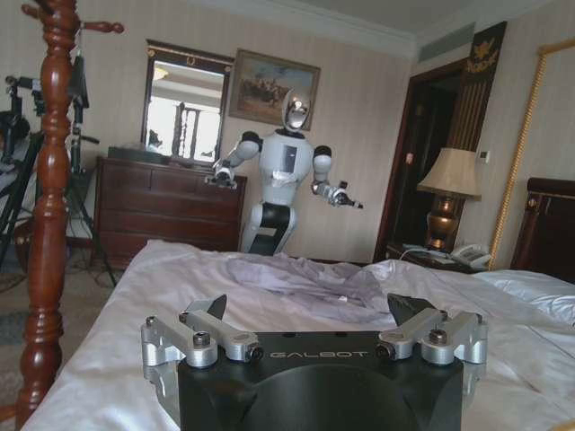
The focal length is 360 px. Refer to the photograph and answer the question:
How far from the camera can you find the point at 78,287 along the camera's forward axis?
94.21 inches

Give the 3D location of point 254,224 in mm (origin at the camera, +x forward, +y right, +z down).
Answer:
(2038, -199, 26)

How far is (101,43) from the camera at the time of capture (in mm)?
2958

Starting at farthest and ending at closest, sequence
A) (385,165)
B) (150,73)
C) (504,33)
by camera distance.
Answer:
(385,165), (150,73), (504,33)

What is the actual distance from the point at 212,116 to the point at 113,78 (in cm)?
87.9

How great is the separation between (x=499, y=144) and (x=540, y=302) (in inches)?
50.87

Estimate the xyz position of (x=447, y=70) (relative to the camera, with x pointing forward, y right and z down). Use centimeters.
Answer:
(301.8, 136.0, -128.8)

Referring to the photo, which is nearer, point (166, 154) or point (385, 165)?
point (166, 154)

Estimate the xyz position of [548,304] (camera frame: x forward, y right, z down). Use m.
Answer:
(1.515, 1.117, 0.365)

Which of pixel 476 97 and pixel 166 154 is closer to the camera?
pixel 476 97

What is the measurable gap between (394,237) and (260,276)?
2.868 m

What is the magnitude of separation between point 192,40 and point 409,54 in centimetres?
212.6

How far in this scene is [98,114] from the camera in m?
3.053

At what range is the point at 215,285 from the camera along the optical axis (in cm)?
118.5

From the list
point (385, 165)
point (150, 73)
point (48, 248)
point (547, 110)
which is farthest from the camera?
point (385, 165)

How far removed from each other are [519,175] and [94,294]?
2.864 meters

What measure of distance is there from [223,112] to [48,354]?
8.487 feet

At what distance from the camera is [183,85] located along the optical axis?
122.77 inches

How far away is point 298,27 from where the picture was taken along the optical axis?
329.5cm

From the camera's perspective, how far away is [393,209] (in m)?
3.753

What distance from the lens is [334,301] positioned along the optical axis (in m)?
1.113

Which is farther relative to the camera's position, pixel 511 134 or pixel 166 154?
pixel 166 154

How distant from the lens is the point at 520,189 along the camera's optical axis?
2.218 meters
